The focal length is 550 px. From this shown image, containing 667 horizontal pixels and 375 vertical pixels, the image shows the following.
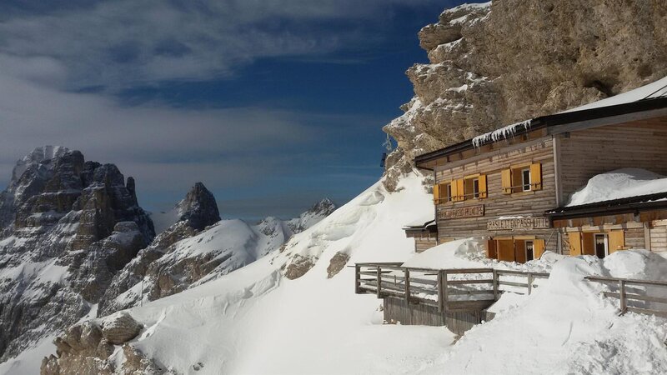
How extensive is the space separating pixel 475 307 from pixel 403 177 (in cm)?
3539

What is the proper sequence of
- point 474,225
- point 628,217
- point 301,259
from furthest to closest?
1. point 301,259
2. point 474,225
3. point 628,217

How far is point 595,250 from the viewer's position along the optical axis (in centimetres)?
1962

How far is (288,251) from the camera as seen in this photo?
188ft

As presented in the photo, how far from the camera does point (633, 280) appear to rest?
476 inches

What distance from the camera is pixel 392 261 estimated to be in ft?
131

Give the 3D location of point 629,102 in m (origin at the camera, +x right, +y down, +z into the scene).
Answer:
(11.56, -3.30, 21.42)

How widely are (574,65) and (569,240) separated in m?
18.7

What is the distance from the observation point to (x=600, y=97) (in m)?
33.0

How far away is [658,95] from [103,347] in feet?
133

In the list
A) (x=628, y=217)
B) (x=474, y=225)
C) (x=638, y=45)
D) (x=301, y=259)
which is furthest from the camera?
(x=301, y=259)

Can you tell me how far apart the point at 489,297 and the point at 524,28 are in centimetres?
2610

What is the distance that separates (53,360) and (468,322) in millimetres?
46682

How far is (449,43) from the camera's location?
45656 mm

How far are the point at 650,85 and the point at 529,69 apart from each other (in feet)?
39.9

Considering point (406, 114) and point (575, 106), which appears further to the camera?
point (406, 114)

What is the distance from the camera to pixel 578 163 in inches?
842

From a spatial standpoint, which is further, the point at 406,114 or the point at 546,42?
the point at 406,114

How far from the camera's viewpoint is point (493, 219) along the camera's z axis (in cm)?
2444

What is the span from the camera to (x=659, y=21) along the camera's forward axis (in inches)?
1163

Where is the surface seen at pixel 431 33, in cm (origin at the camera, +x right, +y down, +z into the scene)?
(847, -1331, 4753)

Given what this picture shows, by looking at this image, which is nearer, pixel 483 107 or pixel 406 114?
pixel 483 107

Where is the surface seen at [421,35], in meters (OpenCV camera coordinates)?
(7.71, -13.34, 48.19)
